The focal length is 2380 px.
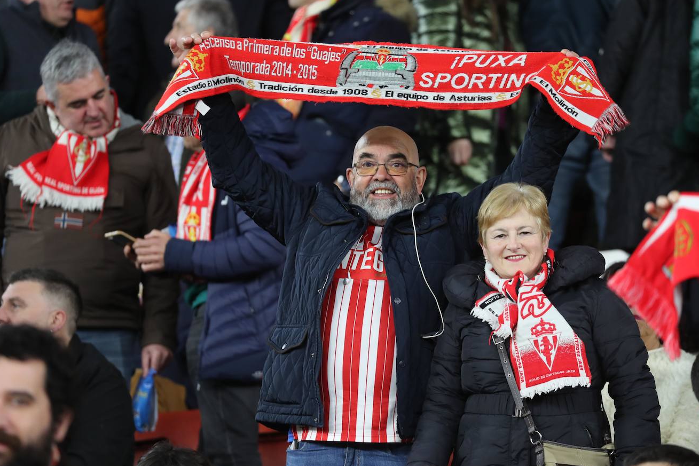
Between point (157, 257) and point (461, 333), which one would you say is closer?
point (461, 333)

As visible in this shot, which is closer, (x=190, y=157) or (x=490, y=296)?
(x=490, y=296)

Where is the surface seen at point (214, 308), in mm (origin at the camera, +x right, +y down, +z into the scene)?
(-628, 350, 11064)

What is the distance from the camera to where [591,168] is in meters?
14.3

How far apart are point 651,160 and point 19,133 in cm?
343

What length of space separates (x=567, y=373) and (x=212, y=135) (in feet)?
6.41

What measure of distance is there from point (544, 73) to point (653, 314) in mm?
1694

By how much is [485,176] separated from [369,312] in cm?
581

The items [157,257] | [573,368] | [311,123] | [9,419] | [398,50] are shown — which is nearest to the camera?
[9,419]

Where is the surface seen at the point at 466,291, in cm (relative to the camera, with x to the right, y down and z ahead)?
(39, 20, 800)

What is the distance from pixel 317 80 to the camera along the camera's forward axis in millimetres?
9336

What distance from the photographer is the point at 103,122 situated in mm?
11985

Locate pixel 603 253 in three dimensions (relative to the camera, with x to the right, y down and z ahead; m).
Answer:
(1.47, 0.12, 13.74)

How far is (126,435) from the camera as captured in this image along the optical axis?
9283 millimetres

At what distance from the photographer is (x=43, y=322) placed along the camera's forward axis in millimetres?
10064

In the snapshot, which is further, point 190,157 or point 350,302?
point 190,157

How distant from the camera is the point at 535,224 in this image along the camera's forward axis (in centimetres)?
801

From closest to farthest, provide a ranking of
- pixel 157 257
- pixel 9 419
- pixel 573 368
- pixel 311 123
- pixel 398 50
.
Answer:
pixel 9 419 → pixel 573 368 → pixel 398 50 → pixel 157 257 → pixel 311 123

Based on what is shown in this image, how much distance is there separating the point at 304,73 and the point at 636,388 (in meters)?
2.33

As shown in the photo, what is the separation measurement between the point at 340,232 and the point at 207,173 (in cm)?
279

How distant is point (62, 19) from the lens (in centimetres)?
1360

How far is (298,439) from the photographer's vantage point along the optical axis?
8.45 metres

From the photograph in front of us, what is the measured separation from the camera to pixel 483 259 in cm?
871
